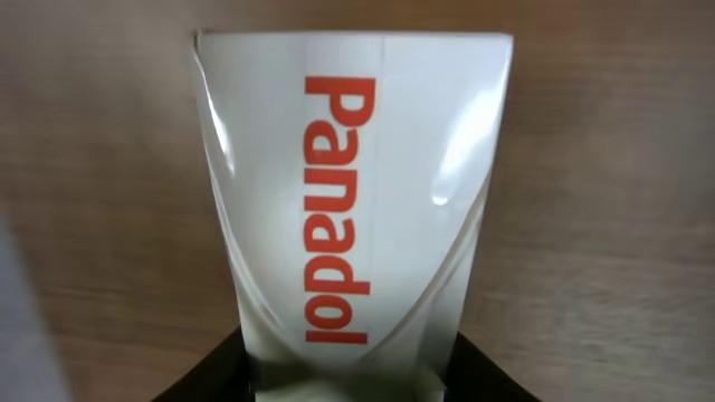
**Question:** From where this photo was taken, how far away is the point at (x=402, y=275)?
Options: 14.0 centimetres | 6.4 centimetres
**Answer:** 6.4 centimetres

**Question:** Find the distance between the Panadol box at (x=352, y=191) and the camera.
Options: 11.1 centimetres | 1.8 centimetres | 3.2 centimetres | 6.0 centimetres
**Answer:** 6.0 centimetres

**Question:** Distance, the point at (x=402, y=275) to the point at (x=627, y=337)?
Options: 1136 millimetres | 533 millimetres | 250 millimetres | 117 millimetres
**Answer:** 117 millimetres

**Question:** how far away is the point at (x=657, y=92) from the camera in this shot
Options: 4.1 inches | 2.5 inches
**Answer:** 4.1 inches

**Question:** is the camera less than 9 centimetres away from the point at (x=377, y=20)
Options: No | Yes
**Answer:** No

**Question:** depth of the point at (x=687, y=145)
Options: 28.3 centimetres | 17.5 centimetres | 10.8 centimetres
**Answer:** 10.8 centimetres

